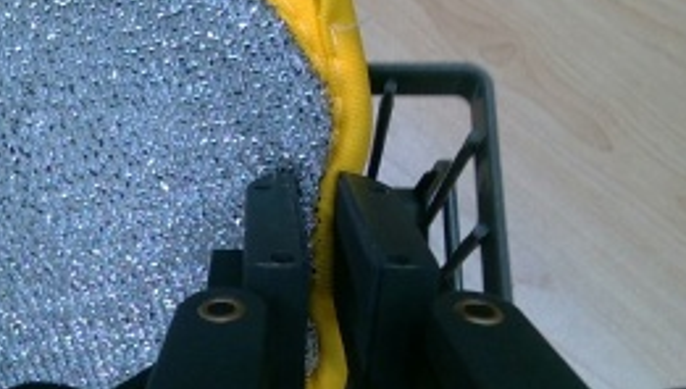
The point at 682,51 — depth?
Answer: Approximately 10.0in
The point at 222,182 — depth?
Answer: Approximately 4.3in
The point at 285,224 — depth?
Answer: Approximately 3.5in
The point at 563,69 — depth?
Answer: Approximately 9.8in
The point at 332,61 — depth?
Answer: Approximately 4.0in
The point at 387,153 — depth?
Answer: Approximately 9.1in
